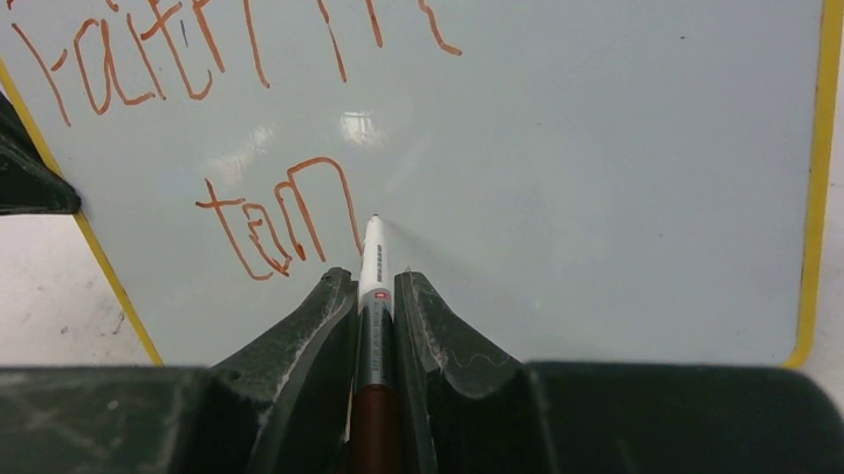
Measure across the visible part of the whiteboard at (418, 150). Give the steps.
Physical size ≈ 35.4 cm
Endpoints: (41, 150), (827, 150)
Apparent size = 827 − 41 = 786 px
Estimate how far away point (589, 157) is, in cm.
21.3
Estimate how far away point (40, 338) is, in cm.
45.4
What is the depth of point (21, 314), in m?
0.484
